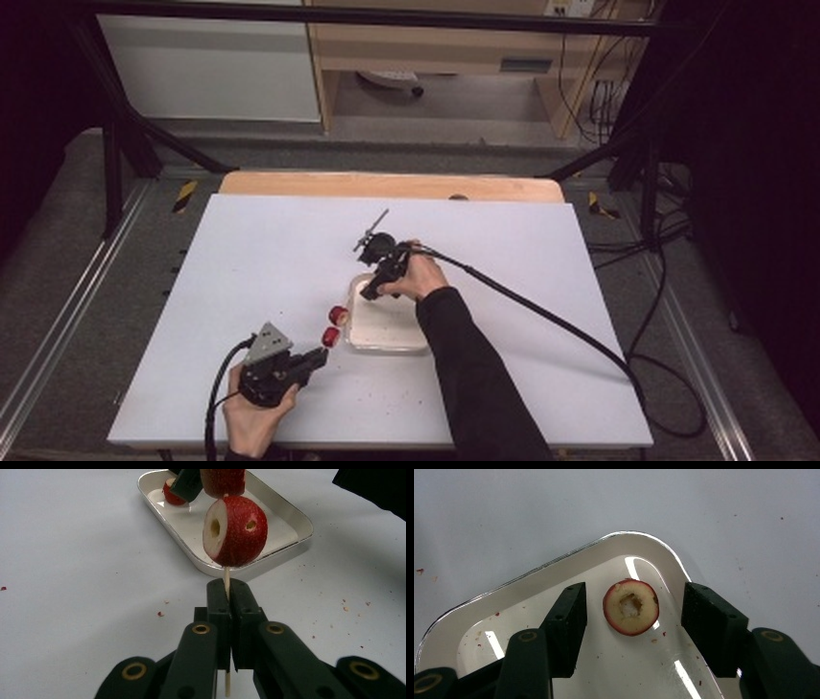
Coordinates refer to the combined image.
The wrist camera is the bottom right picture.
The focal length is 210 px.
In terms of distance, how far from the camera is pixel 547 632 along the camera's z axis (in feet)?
0.22

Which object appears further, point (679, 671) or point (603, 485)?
point (603, 485)

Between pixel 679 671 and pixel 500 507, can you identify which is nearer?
pixel 679 671

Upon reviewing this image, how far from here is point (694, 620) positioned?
0.09m

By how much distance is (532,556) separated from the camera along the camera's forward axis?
133 millimetres

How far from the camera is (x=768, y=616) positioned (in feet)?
0.40

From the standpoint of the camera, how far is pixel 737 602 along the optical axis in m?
0.12

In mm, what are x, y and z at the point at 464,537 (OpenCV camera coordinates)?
(-101, -31, 137)

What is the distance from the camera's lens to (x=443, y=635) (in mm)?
116

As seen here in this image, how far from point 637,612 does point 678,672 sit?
44 millimetres

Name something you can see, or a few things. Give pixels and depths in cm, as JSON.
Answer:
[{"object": "tray floor", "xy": [606, 666], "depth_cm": 11.8}, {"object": "round red slice", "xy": [631, 608], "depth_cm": 10.7}]

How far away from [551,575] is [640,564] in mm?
53

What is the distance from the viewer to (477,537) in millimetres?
137

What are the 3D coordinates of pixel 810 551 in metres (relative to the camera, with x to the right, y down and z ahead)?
(0.117, -0.019, 0.124)

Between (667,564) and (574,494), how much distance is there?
7.8cm

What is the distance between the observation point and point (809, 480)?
0.428ft

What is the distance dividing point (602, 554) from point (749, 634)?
0.274 feet
